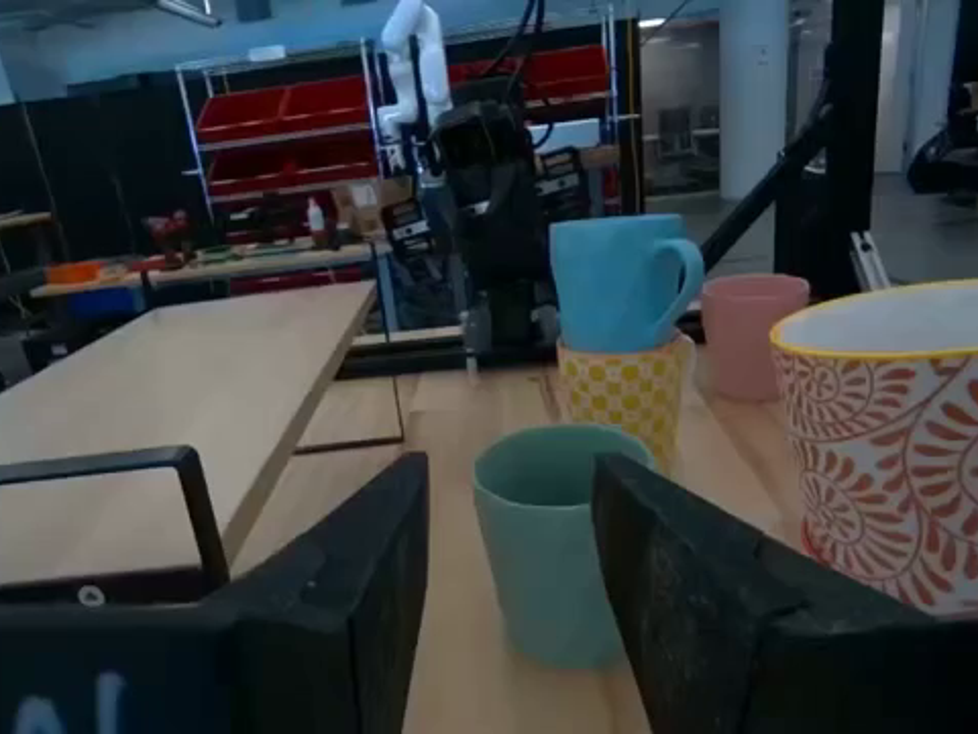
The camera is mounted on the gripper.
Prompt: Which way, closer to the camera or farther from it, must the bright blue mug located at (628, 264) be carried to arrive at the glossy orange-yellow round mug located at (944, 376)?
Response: Closer.

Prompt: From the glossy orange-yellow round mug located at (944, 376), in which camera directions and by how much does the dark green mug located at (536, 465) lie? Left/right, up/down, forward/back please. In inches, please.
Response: Left: 3.2 in, down: 1.8 in and forward: 6.8 in.

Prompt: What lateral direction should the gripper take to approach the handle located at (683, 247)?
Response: Right.

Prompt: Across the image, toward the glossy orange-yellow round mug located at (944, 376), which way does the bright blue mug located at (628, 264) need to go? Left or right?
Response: Right.

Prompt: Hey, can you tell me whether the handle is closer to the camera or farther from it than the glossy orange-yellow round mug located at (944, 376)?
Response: Farther.

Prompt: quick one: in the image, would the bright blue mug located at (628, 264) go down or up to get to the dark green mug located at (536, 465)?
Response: Down.

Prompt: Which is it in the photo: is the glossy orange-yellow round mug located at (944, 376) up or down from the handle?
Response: Down.

